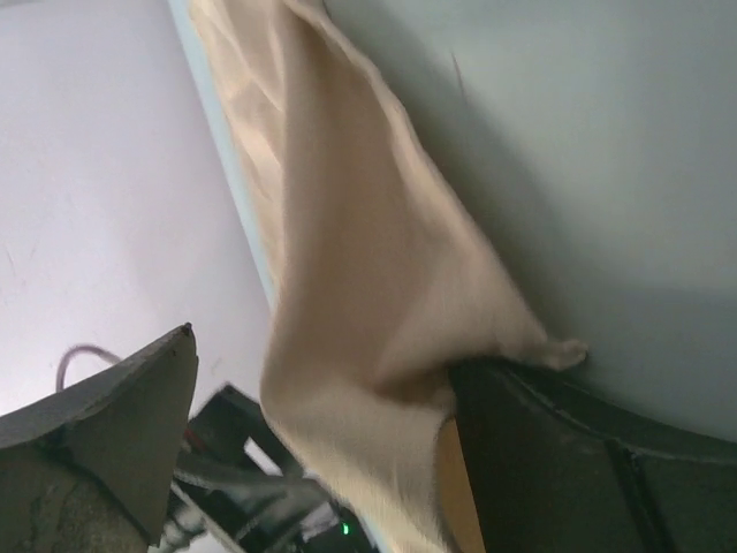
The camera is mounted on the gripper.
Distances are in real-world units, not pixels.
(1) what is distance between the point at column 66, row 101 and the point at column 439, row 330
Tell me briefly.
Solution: ~73.7 cm
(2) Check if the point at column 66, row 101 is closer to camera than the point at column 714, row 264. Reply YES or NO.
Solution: NO
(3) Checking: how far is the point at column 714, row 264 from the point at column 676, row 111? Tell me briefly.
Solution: About 2.2 cm, straight-line.
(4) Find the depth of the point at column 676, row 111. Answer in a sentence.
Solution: That's 7.2 cm.
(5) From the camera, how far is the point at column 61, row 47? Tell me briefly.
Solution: Roughly 64.1 cm from the viewpoint.
